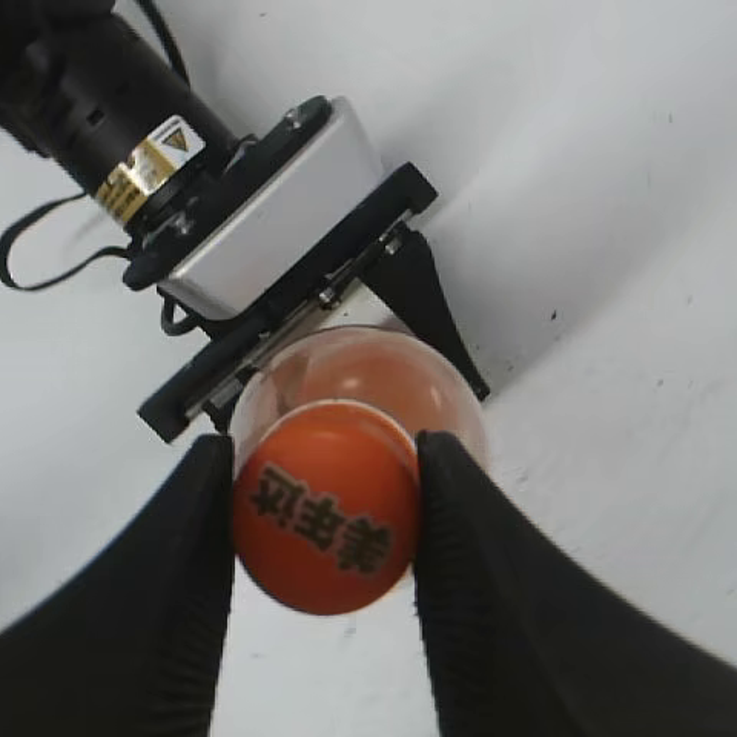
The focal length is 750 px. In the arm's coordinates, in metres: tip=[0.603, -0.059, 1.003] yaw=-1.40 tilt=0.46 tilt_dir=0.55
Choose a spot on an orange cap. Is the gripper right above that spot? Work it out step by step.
Orange cap: pixel (326, 499)
Where the gripper would land: (327, 498)
Gap right in the image ≈ 0.002 m
Gap up in the image ≈ 0.003 m
Image right, in the arm's axes = (cos(yaw), sin(yaw)) = (cos(-1.40), sin(-1.40)) = (0.170, -0.985)
Image up, in the arm's axes = (-sin(yaw), cos(yaw)) = (0.985, 0.170)
Move = gap right × image right + gap up × image up = 0.002 × (0.170, -0.985) + 0.003 × (0.985, 0.170) = (0.003, -0.001) m
Target = tip + move = (0.603, -0.059) + (0.003, -0.001) = (0.606, -0.060) m
Distance to move = √(0.003² + (-0.001)²) = 0.003 m
Lined up (within 0.02 m)? 0.003 < 0.02, so yes
